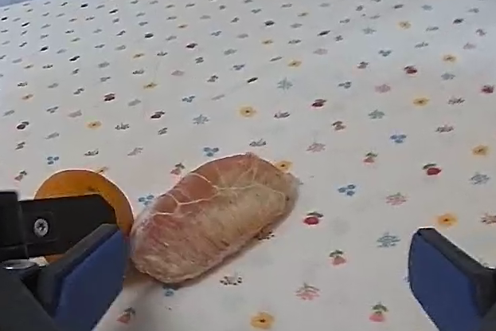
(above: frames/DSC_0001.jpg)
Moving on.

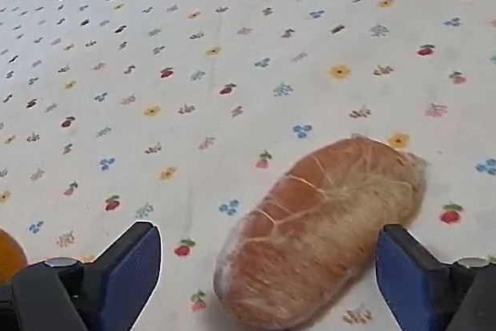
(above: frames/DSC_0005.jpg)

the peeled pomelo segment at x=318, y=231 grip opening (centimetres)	4
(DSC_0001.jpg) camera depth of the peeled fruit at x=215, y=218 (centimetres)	22
